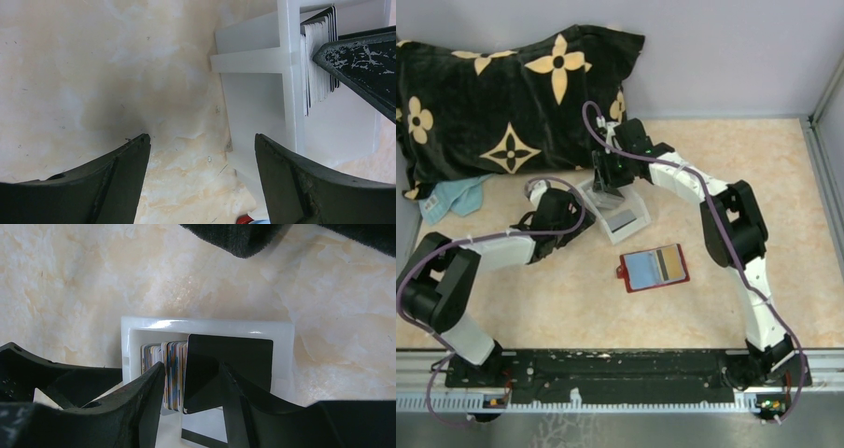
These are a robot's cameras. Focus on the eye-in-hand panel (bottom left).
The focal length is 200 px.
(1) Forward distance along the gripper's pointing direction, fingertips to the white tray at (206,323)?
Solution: Roughly 20 mm.
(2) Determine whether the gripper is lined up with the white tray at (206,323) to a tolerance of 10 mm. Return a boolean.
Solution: false
